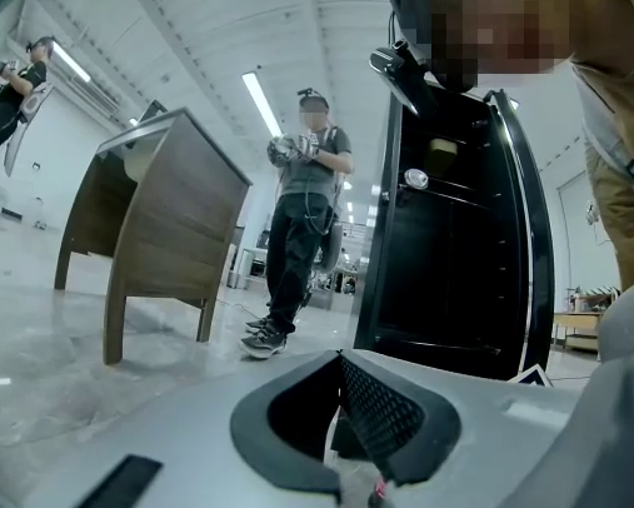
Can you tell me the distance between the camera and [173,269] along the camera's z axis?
1.817 feet

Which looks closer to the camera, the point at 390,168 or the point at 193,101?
the point at 390,168

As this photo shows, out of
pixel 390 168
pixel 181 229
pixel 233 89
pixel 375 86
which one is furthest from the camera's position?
pixel 233 89

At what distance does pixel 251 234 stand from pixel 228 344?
133.00 inches

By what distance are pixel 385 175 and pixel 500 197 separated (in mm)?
355

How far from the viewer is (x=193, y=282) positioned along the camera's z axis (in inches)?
25.62

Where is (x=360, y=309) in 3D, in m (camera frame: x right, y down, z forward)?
(0.076, 0.099, 0.320)

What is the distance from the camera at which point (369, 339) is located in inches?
11.78

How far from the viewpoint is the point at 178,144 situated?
46.2 centimetres

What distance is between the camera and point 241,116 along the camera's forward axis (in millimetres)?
2981

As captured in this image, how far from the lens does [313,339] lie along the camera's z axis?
122.4 cm

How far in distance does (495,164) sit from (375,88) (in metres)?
2.51

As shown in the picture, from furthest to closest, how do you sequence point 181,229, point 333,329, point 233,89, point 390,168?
point 233,89, point 333,329, point 181,229, point 390,168

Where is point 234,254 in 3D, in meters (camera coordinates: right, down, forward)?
(-1.716, 0.015, 3.811)

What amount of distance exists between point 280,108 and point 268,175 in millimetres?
1863

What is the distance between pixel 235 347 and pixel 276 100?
11.010 ft

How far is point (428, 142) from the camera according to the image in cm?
59.2

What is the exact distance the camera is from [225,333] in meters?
0.92

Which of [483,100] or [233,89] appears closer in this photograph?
[483,100]

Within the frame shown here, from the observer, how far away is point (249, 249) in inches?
137.76

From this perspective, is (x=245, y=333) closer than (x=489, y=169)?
No

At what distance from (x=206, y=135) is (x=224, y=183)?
201 millimetres

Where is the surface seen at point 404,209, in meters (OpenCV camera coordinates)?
(0.318, -0.164, 0.632)
